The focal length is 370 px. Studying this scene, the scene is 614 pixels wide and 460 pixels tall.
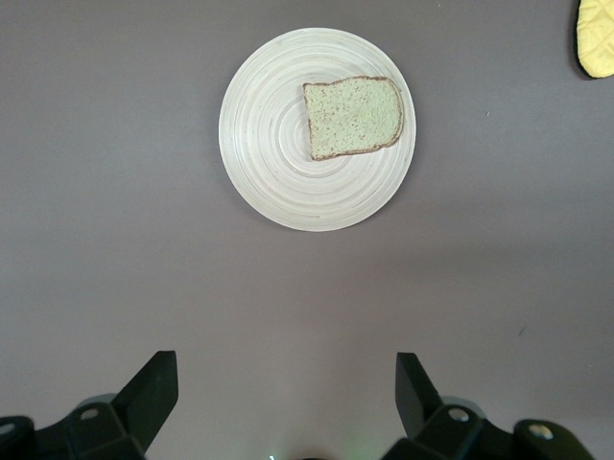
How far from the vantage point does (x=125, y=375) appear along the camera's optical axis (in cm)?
69.2

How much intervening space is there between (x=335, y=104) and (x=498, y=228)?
0.337m

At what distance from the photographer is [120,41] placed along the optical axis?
58.9 cm

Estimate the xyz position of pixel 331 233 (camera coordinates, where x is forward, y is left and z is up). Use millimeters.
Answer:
(632, -36, 1)

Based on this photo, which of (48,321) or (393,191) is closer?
(393,191)

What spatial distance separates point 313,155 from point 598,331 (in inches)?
22.74

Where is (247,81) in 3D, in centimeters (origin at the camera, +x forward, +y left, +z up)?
(56.1, 9.4, 23.1)

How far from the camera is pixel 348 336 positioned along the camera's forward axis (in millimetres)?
661

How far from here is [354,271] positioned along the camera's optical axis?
2.101 feet

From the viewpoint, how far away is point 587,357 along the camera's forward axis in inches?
25.57

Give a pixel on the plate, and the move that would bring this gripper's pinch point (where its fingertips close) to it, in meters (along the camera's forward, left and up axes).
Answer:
[270,144], offset (0.431, 0.054, 0.206)

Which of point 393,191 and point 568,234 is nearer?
point 393,191

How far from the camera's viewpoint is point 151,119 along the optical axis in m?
0.609

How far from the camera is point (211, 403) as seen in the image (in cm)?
69.5

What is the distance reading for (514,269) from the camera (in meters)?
0.628

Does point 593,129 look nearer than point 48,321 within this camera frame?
Yes

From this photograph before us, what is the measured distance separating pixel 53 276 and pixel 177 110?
0.376 meters

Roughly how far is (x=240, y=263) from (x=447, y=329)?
0.381 meters
